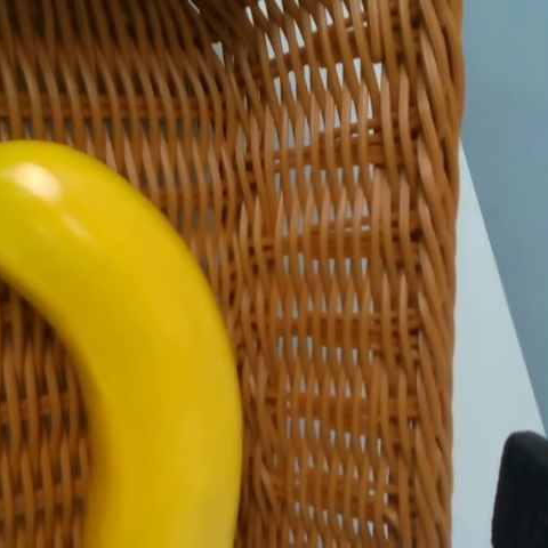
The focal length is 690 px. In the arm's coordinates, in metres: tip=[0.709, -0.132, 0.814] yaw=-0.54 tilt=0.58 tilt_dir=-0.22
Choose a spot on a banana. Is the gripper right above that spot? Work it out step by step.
Banana: at (136, 344)
Going straight down, the gripper lands at: (152, 392)
Gap right in the image ≈ -0.003 m
Gap up in the image ≈ 0.010 m
Image right, in the arm's axes = (cos(yaw), sin(yaw)) = (cos(-0.54), sin(-0.54)) = (0.858, -0.514)
Image up, in the arm's axes = (-sin(yaw), cos(yaw)) = (0.514, 0.858)
Move = gap right × image right + gap up × image up = -0.003 × (0.858, -0.514) + 0.010 × (0.514, 0.858) = (0.003, 0.010) m
Goal = tip + move = (0.709, -0.132) + (0.003, 0.010) = (0.712, -0.122) m
Distance to move = √(0.003² + 0.010²) = 0.010 m
Lined up (within 0.02 m)? 0.010 < 0.02, so yes
